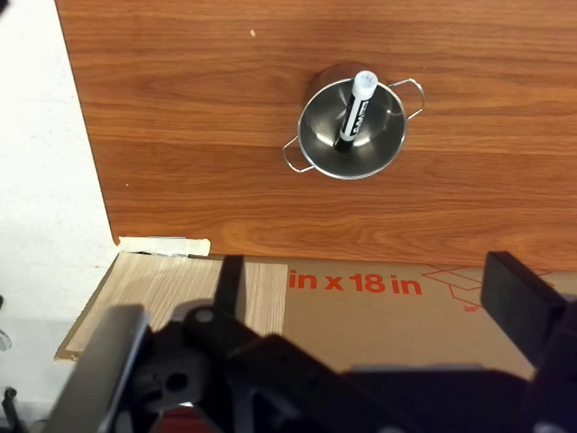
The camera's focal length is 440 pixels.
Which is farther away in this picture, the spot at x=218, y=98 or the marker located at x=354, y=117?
The spot at x=218, y=98.
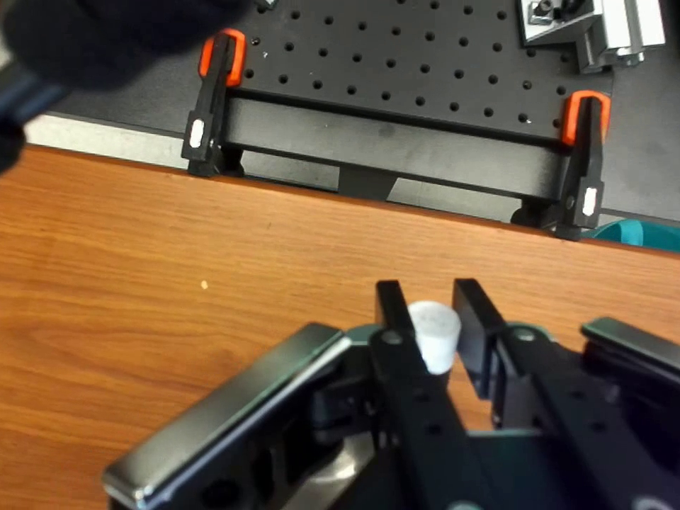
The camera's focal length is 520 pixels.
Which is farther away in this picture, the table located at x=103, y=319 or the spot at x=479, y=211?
The spot at x=479, y=211.
